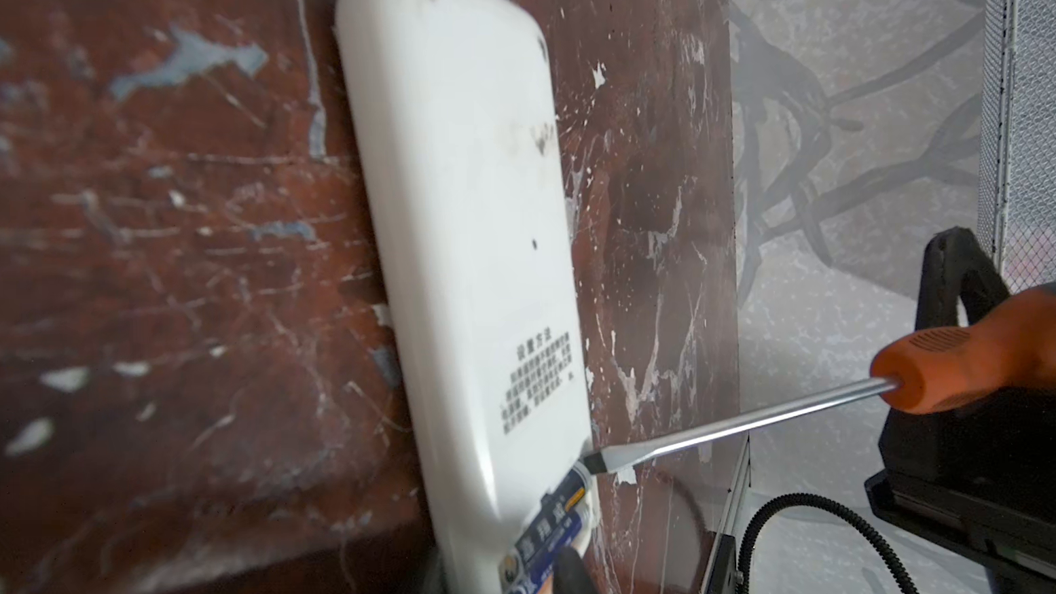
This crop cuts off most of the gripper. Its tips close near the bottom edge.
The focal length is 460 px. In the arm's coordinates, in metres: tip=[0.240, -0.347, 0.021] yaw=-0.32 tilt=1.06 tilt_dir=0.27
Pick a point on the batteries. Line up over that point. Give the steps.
Batteries: at (541, 544)
Spot straight below the gripper: (492, 578)
Error right in the image ≈ 0.011 m
Error up in the image ≈ 0.004 m
Image right, in the arm's axes = (cos(yaw), sin(yaw)) = (cos(-0.32), sin(-0.32)) = (0.949, -0.315)
Image up, in the arm's axes = (-sin(yaw), cos(yaw)) = (0.315, 0.949)
Move = error right · image right + error up · image up = 0.011 · (0.949, -0.315) + 0.004 · (0.315, 0.949) = (0.012, 0.000) m
New position = tip + move = (0.240, -0.347) + (0.012, 0.000) = (0.252, -0.347) m
Distance to move = √(0.012² + 0.000²) = 0.012 m
Already lined up (within 0.02 m)? 0.012 < 0.02, so yes
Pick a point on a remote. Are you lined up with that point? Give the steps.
Remote: at (466, 225)
Spot straight below the gripper: (492, 578)
Error right in the image ≈ -0.016 m
Error up in the image ≈ 0.064 m
Image right, in the arm's axes = (cos(yaw), sin(yaw)) = (cos(-0.32), sin(-0.32)) = (0.949, -0.315)
Image up, in the arm's axes = (-sin(yaw), cos(yaw)) = (0.315, 0.949)
Move = error right · image right + error up · image up = -0.016 · (0.949, -0.315) + 0.064 · (0.315, 0.949) = (0.005, 0.066) m
New position = tip + move = (0.240, -0.347) + (0.005, 0.066) = (0.245, -0.281) m
Distance to move = √(0.005² + 0.066²) = 0.066 m
Lined up (within 0.02 m)? 0.066 ≥ 0.02, so no
